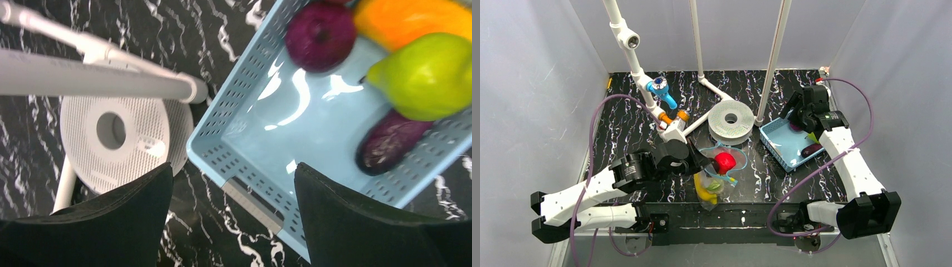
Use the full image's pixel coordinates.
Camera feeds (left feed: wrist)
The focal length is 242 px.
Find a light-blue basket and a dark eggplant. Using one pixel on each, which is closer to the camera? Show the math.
Light-blue basket: pixel (245, 150), depth ~ 34.8 cm
Dark eggplant: pixel (389, 141), depth ~ 25.5 cm
Depths: 25.5 < 34.8
Closer: dark eggplant
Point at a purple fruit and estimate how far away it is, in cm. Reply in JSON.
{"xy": [321, 33], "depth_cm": 24.4}
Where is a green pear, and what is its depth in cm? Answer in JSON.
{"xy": [425, 74], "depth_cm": 19.2}
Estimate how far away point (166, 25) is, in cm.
36.8
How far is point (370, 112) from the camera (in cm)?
29.0
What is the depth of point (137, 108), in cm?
32.3
